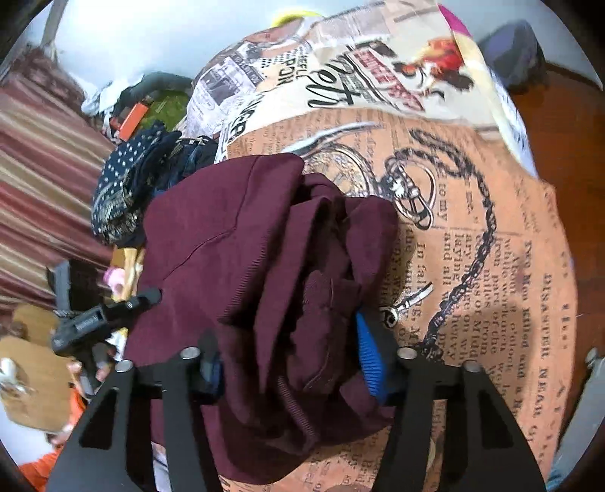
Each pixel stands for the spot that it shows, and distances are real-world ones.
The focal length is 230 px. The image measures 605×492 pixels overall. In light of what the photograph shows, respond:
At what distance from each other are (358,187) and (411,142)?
64 millimetres

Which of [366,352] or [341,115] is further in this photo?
[341,115]

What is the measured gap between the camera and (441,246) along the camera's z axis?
13.5 centimetres

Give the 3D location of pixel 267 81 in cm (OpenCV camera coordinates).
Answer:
(-6.5, -38.8, 42.6)

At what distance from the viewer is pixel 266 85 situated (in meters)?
0.424

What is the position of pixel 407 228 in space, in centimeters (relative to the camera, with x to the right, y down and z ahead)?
(7.5, -1.6, 14.4)

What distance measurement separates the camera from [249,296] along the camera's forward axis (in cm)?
11.0

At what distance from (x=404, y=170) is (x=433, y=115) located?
167 millimetres

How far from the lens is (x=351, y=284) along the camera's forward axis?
0.109m

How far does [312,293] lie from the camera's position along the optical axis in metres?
0.104

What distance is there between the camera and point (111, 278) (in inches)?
25.87

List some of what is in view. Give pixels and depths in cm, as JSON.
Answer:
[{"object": "newspaper-print bedspread", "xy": [491, 246], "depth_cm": 12.0}]

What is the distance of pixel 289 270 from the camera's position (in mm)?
111

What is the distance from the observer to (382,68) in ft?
0.972

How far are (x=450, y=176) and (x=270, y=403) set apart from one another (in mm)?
184

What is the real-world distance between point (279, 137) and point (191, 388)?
25.5 cm

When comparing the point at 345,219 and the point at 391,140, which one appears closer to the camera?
the point at 345,219

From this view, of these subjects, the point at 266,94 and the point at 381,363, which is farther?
the point at 266,94
